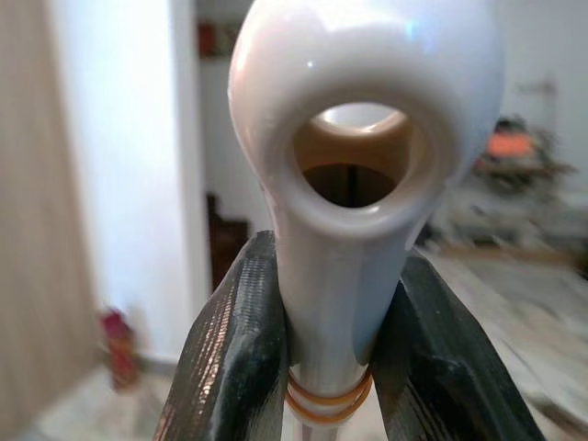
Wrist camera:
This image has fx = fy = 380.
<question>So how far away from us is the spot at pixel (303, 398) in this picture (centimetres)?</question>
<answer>That's 8.7 centimetres.</answer>
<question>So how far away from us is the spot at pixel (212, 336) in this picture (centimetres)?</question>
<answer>That's 6.0 centimetres.</answer>
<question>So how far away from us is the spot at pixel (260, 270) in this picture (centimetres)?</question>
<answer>That's 7.1 centimetres.</answer>
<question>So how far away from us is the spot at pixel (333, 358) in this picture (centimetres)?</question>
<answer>That's 7.4 centimetres.</answer>
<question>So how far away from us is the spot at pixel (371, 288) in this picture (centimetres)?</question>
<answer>That's 6.0 centimetres.</answer>
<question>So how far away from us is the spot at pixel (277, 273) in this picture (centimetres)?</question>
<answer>That's 6.7 centimetres.</answer>
